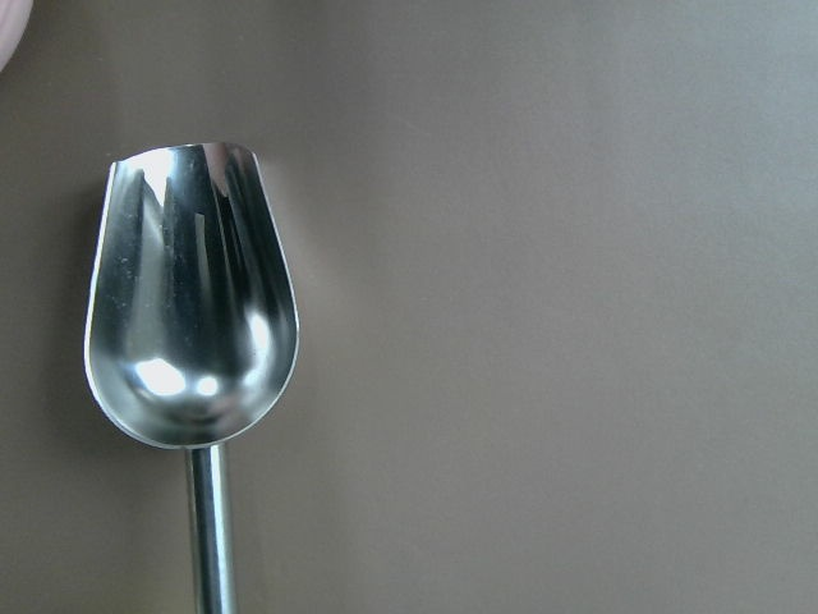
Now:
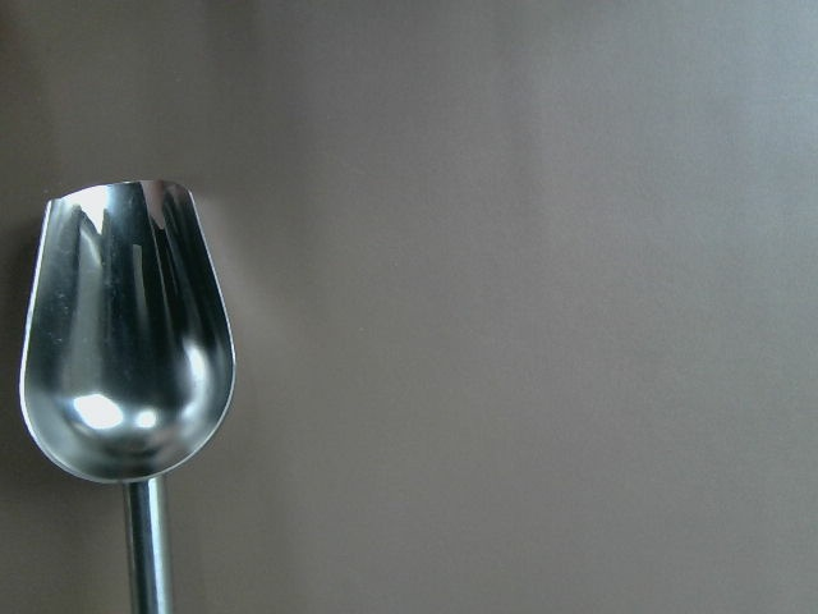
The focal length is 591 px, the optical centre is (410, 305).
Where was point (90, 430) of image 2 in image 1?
[152, 396]
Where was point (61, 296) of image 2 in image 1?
[124, 260]
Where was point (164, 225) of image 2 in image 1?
[226, 189]
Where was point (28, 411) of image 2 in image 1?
[93, 374]
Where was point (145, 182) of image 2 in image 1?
[207, 145]
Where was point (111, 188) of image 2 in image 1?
[173, 151]
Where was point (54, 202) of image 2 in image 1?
[117, 165]
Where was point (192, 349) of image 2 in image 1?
[253, 317]
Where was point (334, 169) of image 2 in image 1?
[399, 131]
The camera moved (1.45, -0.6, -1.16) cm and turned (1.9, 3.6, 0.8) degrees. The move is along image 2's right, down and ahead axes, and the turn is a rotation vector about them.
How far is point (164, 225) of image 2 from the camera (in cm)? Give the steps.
Match in image 1: (226, 189)
Lens distortion: small
Corrected for the turn = (226, 189) rotated by (-1.9, -3.6, -0.8) degrees = (184, 210)
Parallax in x = 184 − 164 = 20 px
Pixels from centre = 184 − 410 = -226 px
Depth = (focal length × move right − pixels from centre × move ahead) ÷ parallax = (591 × 1.45 − (-226) × (-1.16)) ÷ 20 = (856.95 − 262.16) ÷ 20 = 594.79 ÷ 20 = 29.7 cm
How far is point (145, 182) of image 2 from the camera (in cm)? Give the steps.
Match in image 1: (207, 145)
Lens distortion: small
Corrected for the turn = (207, 145) rotated by (-1.9, -3.6, -0.8) degrees = (164, 165)
Parallax in x = 164 − 145 = 19 px
Pixels from centre = 164 − 410 = -246 px
Depth = (focal length × move right − pixels from centre × move ahead) ÷ parallax = (591 × 1.45 − (-246) × (-1.16)) ÷ 19 = (856.95 − 285.36) ÷ 19 = 571.59 ÷ 19 = 30.1 cm
